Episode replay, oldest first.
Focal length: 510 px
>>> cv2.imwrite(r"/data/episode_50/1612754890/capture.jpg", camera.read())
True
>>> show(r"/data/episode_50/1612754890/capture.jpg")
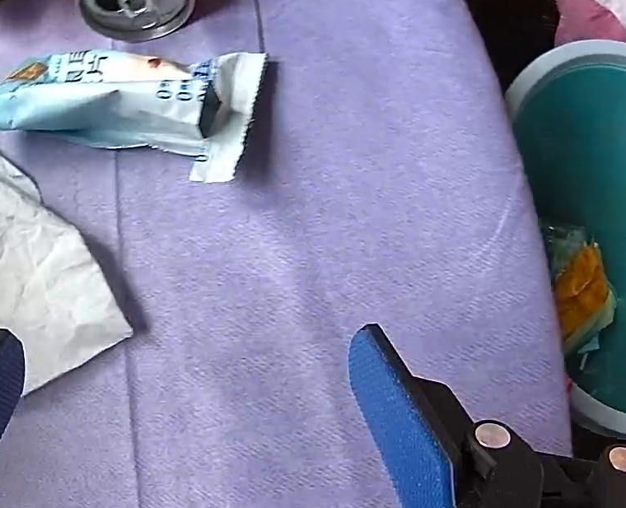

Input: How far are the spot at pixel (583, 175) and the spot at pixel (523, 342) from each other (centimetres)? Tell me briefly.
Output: Looks like 28cm.
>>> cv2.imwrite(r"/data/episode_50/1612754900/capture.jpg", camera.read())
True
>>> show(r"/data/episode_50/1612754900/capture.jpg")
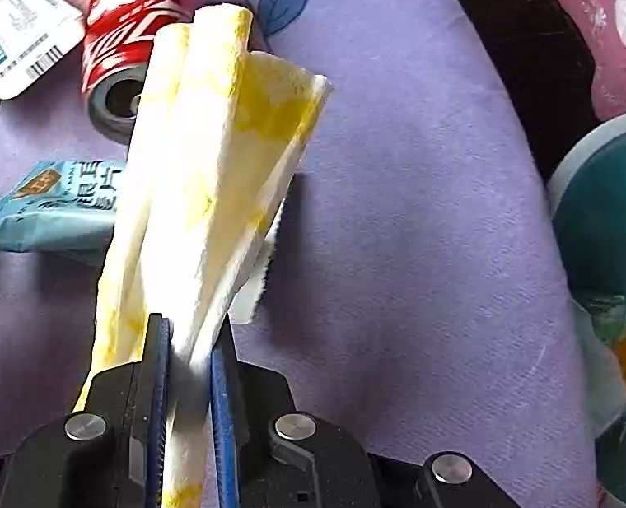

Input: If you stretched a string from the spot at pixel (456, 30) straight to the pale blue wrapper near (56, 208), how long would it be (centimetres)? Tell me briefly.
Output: That's roughly 20cm.
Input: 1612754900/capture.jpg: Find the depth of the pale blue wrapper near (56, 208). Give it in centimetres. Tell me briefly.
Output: I'd estimate 17cm.
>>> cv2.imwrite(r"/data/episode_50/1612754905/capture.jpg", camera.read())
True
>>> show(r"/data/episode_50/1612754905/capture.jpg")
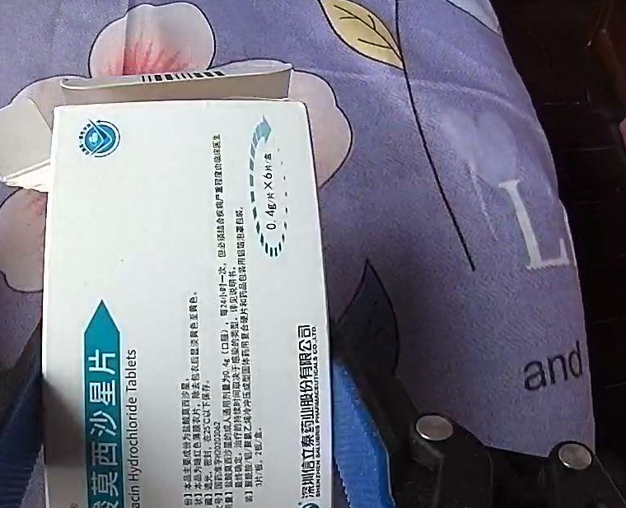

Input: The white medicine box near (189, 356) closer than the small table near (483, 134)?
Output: yes
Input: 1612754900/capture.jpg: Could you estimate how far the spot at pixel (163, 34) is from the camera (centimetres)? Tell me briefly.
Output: Maybe 12cm.
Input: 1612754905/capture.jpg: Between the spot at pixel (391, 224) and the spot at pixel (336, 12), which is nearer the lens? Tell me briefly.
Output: Looks like the spot at pixel (391, 224).
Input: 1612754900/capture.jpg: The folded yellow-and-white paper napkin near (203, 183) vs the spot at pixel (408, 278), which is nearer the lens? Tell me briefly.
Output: The folded yellow-and-white paper napkin near (203, 183) is closer to the camera.
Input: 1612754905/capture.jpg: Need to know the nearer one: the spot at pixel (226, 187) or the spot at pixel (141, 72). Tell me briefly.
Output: The closer one is the spot at pixel (226, 187).
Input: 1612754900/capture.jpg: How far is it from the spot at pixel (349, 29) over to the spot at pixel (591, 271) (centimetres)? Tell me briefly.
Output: Roughly 32cm in a straight line.
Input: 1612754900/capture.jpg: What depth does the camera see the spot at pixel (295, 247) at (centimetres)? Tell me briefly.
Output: Around 20cm.
